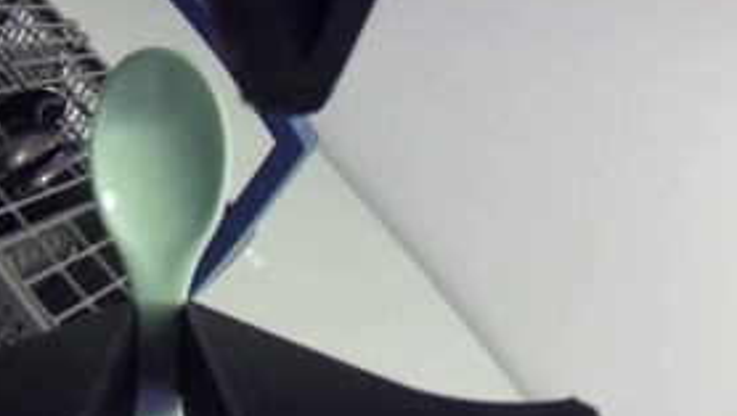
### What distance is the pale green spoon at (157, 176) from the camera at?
9.6 centimeters

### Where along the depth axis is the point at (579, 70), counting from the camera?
66.1 centimeters

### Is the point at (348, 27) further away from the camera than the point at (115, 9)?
no

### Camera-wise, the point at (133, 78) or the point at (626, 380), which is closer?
the point at (133, 78)

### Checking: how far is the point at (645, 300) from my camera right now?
70.2 centimeters

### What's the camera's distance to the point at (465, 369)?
67.5 centimeters

